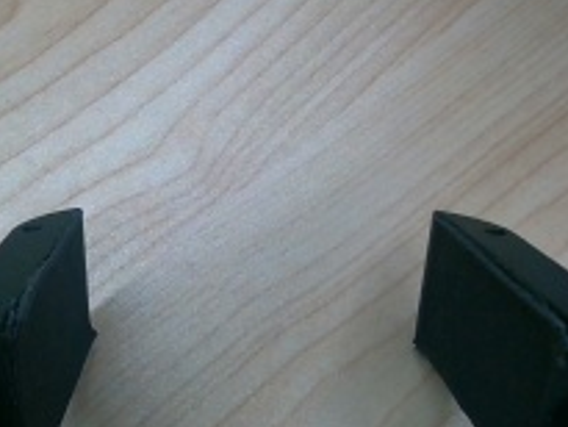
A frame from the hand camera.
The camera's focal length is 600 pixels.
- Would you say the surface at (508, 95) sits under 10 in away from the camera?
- Yep
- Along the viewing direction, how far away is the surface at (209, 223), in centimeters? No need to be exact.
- 12 cm
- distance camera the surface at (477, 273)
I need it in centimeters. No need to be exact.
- 8 cm
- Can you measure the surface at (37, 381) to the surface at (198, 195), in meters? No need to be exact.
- 0.06 m
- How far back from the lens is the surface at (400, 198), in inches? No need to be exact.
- 5 in
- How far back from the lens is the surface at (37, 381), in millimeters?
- 70 mm
